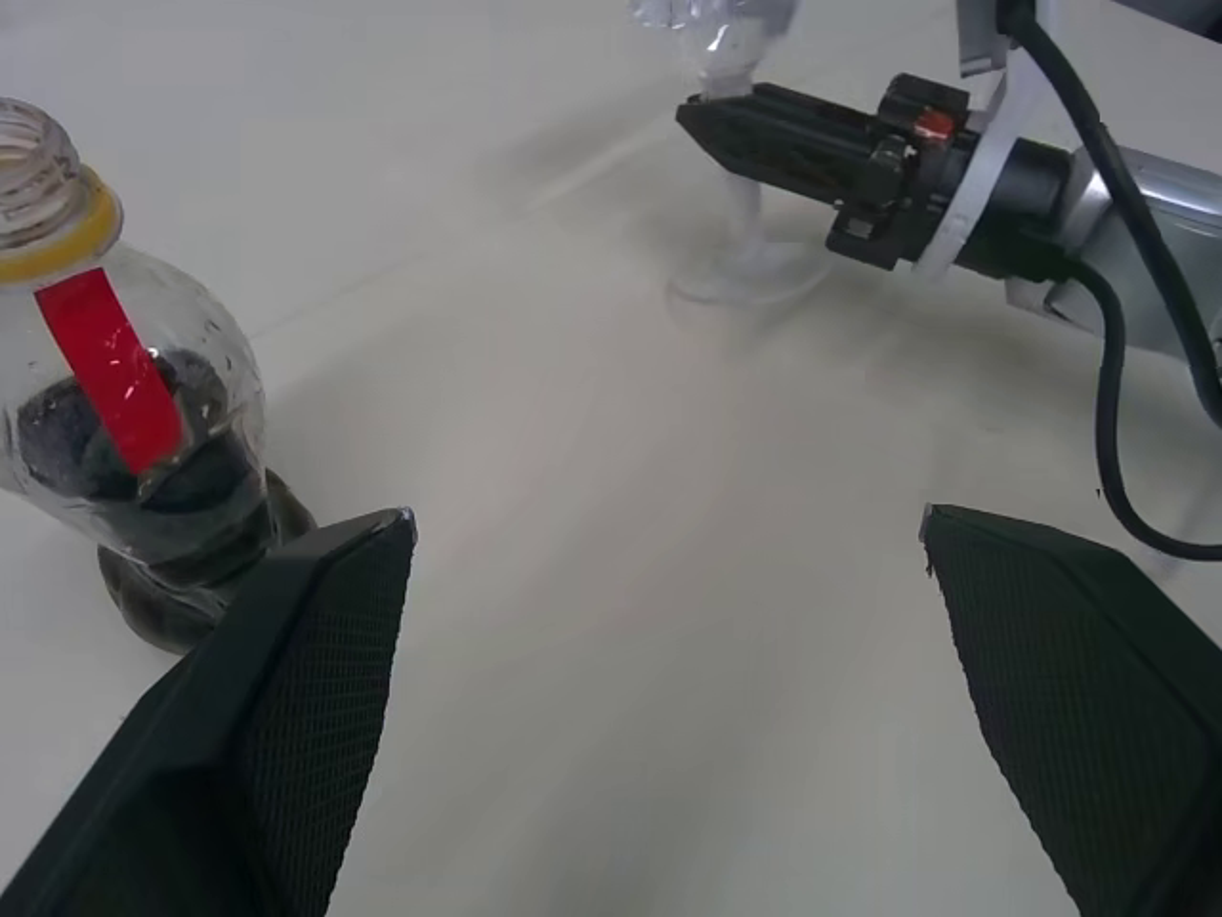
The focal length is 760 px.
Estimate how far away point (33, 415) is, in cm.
13.1
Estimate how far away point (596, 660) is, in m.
0.234
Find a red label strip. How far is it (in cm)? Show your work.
Pixel: (104, 352)
Endpoints: (65, 279), (163, 458)
Span in the image = sqrt((163 - 65)**2 + (458 - 279)**2) = 204 px
Actual span ~ 3.5 cm
Distance = focal length * actual span / span in the image = 760 * 3.5 / 204 = 13.0 cm
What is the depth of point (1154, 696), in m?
0.062
